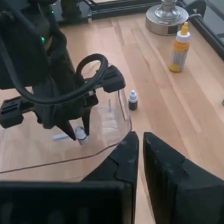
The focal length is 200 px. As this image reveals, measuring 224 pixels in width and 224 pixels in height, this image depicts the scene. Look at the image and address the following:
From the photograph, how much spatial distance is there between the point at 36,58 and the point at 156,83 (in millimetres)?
323

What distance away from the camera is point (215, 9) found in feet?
8.34

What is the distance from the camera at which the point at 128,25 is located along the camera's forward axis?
0.63m

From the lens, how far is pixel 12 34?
171 mm

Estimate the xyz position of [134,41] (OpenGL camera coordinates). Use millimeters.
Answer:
(65, 201, -573)

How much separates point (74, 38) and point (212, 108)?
0.43 m

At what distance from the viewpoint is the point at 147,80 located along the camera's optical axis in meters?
0.47

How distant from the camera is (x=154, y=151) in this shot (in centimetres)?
8.2

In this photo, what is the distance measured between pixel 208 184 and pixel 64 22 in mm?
673

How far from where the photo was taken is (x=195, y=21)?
0.60 metres

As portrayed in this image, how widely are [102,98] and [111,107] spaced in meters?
0.04

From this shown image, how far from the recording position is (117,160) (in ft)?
0.24

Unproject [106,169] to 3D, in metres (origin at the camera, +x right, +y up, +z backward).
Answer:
(-0.002, -0.019, -0.067)

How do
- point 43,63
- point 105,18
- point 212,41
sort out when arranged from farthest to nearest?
1. point 105,18
2. point 212,41
3. point 43,63

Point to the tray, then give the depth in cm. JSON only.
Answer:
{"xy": [34, 163], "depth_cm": 35.4}

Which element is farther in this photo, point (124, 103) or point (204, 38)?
point (204, 38)

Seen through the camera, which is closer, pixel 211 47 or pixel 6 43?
pixel 6 43

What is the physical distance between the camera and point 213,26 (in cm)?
228.6
